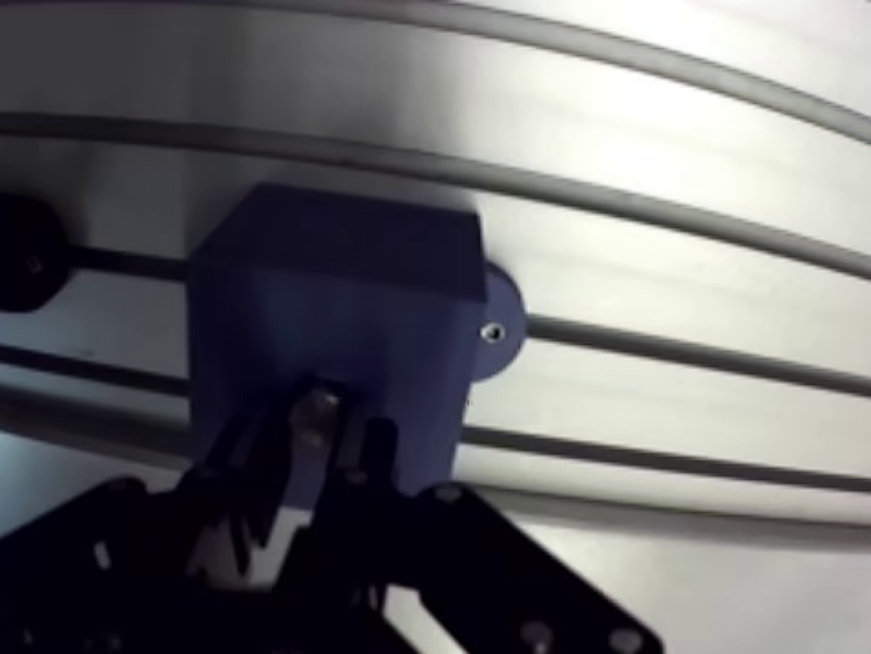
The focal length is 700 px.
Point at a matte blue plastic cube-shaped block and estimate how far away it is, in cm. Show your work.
Position in the image: (338, 278)
Edge pixels: (188, 316), (473, 357)
Apparent size = sqrt((473 - 188)**2 + (357 - 316)**2) = 288 px
Actual size ~ 7.4 cm
Distance = focal length * actual size / apparent size = 700 * 7.4 / 288 = 18.0 cm
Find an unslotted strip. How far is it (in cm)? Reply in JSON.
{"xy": [355, 81], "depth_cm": 20.7}
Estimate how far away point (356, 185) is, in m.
0.224
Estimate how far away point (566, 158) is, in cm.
21.8
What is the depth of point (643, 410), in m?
0.263
